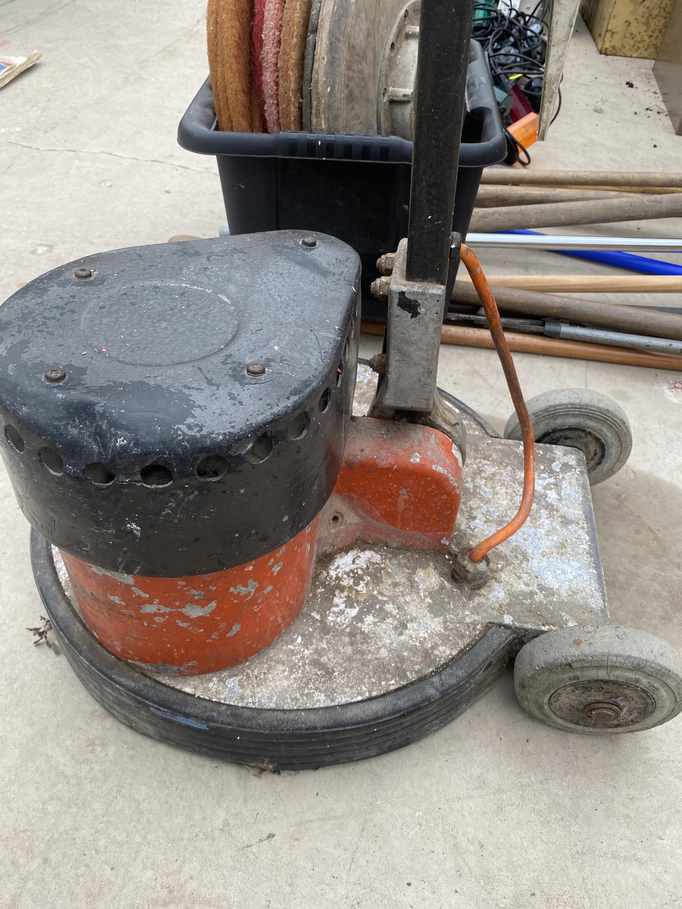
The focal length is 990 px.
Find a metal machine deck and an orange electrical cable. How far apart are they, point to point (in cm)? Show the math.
Metal machine deck: at (374, 629), depth ≈ 87.9 cm
Orange electrical cable: at (517, 399), depth ≈ 91.1 cm
Gap in the image plane ≈ 24.5 cm
Depth gap = 91.1 - 87.9 = 3.2 cm
Total distance = √(gap in the image plane² + depth gap²) = √(24.5² + 3.2²) = 24.7 cm
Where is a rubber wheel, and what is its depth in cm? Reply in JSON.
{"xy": [580, 428], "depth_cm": 104.7}
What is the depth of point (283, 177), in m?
1.10
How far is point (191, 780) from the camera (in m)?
0.87
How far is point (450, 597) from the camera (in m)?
0.91
